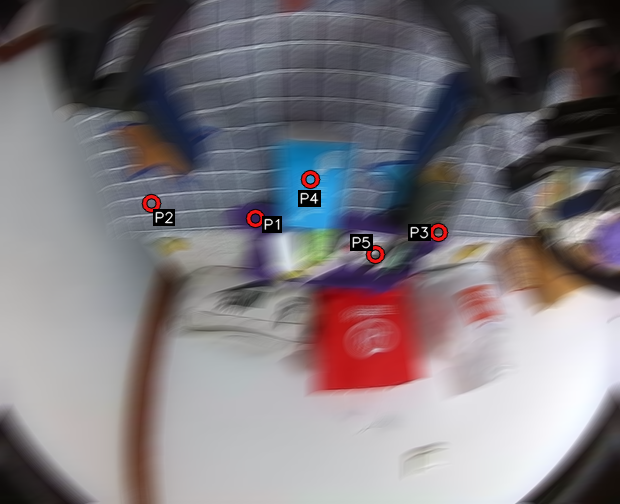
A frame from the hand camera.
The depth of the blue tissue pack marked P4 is 30.0 cm.
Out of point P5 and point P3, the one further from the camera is point P5.
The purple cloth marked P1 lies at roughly 39.9 cm from the camera.
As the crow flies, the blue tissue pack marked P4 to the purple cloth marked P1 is 14.1 cm.
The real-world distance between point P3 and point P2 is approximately 53.3 cm.
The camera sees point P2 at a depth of 39.5 cm.
